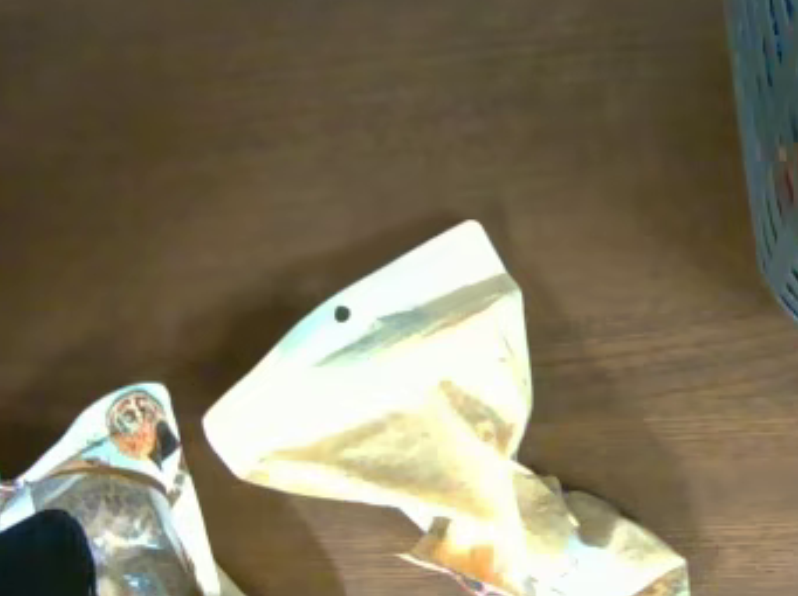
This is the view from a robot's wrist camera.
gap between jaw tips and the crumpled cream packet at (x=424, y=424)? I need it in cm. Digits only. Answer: 23.2
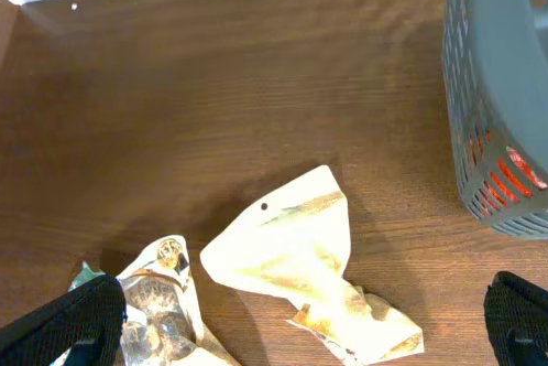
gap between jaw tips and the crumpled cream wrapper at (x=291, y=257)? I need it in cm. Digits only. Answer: 24.5
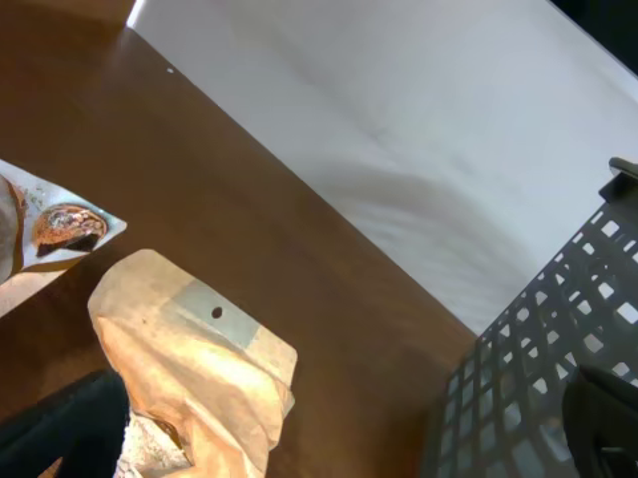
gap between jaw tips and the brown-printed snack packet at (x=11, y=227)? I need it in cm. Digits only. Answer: 22.1
